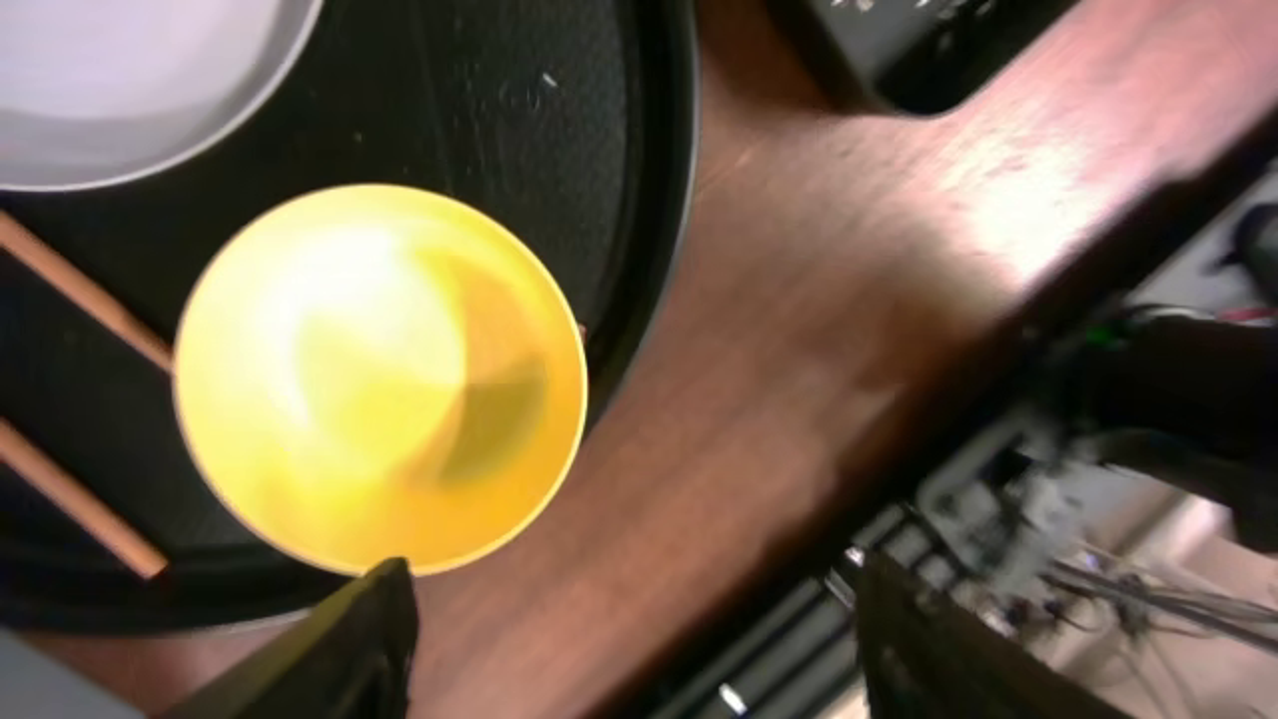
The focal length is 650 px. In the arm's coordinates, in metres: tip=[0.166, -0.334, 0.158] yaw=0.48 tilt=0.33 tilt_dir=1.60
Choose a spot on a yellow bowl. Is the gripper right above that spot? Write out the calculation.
Yellow bowl: at (380, 362)
Going straight down, the gripper lands at: (583, 408)
Error right in the image ≈ -0.071 m
Error up in the image ≈ 0.009 m
Image right, in the arm's axes = (cos(yaw), sin(yaw)) = (cos(0.48), sin(0.48)) = (0.887, 0.462)
Image up, in the arm's axes = (-sin(yaw), cos(yaw)) = (-0.462, 0.887)
Move = error right · image right + error up · image up = -0.071 · (0.887, 0.462) + 0.009 · (-0.462, 0.887) = (-0.067, -0.025) m
Target = tip + move = (0.166, -0.334) + (-0.067, -0.025) = (0.099, -0.359) m
Distance to move = √((-0.067)² + (-0.025)²) = 0.072 m
Lined up (within 0.02 m)? 0.072 ≥ 0.02, so no
